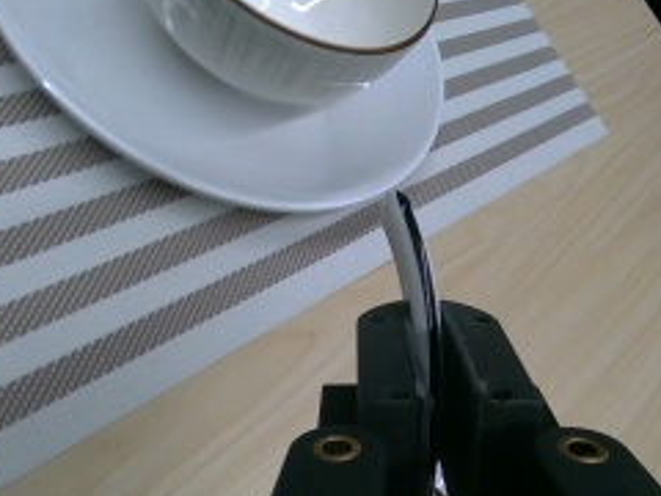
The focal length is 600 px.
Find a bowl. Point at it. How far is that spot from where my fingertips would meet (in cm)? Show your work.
Where the fingertips would meet: at (420, 351), depth ≈ 11.4 cm
Bowl: at (298, 39), depth ≈ 18.8 cm
Ahead = object depth - fingertip depth = 18.8 - 11.4 = 7.4 cm
Right of the fingertips ≈ -3.2 cm
Down from the fingertips ≈ -9.3 cm
Distance = √(ahead² + right² + down²) = √(7.4² + (-3.2)² + (-9.3)²) = 12.3 cm
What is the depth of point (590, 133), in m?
0.387
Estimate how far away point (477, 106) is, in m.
0.338
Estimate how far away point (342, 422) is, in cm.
8.7
